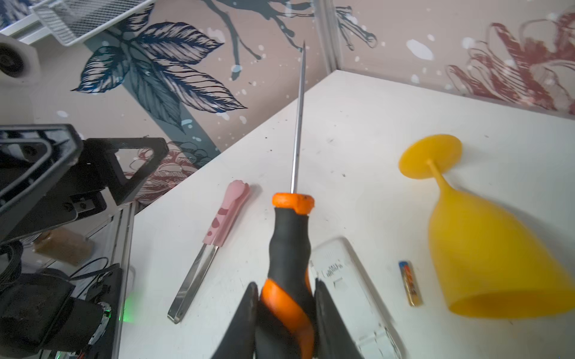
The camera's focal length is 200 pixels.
Depth comparison of the screwdriver at pixel column 290, row 236 and the spot at column 479, row 344: the farther is the spot at column 479, row 344.
The z-distance from the camera to the spot at column 78, row 207 is 185 millimeters.
Measured point to point, the screwdriver at pixel column 290, row 236 and the spot at column 171, row 95 are 563 millimeters apart.
The camera depth at the spot at column 172, row 225 is 453 millimeters.
